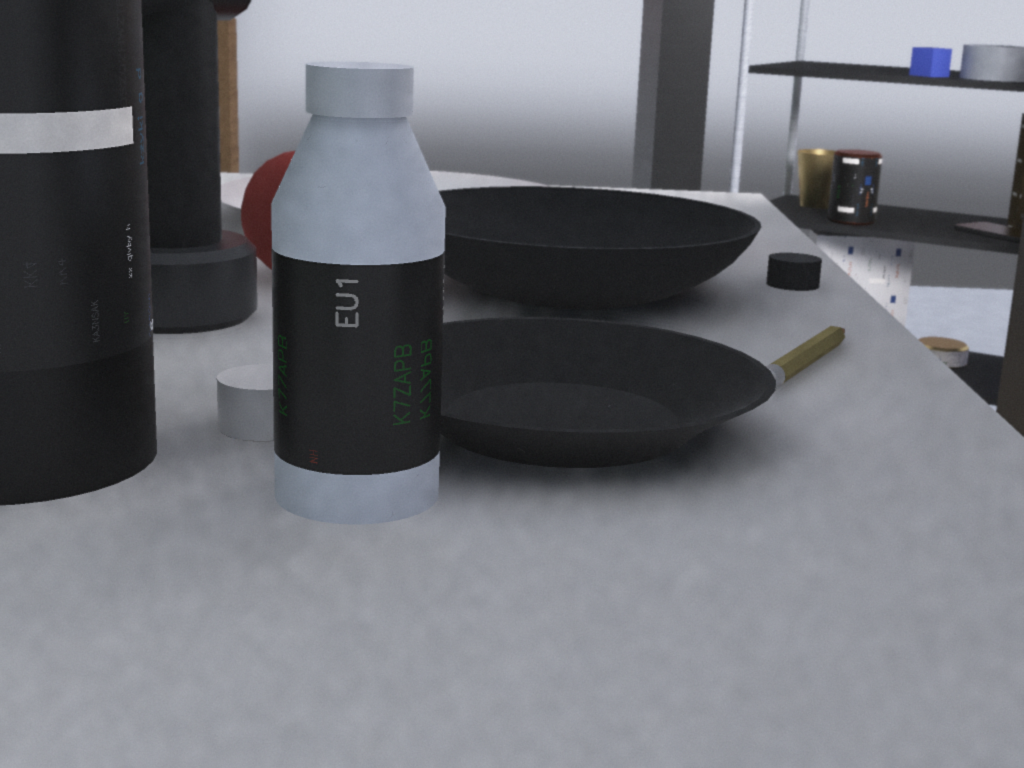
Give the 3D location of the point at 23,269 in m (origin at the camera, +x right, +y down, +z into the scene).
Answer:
(-0.136, -0.032, 0.386)

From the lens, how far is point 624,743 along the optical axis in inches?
11.39

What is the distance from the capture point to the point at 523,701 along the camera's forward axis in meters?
0.305

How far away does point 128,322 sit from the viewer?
1.365ft

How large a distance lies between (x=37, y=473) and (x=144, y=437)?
3.9cm

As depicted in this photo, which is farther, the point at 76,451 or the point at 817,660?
the point at 76,451

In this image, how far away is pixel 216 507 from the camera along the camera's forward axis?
0.407 meters

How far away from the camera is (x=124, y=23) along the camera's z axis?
15.59 inches

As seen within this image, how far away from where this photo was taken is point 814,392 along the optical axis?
0.547m

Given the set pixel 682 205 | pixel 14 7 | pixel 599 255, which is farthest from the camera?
pixel 682 205

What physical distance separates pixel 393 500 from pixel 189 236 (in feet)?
0.802

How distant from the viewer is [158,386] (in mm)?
521

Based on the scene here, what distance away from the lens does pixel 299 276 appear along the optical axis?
0.382 metres

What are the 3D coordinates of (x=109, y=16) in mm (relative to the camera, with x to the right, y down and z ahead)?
(-112, -103, 389)

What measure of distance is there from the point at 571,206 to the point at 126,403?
40.5 cm

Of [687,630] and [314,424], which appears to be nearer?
[687,630]

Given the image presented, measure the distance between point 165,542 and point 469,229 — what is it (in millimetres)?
401
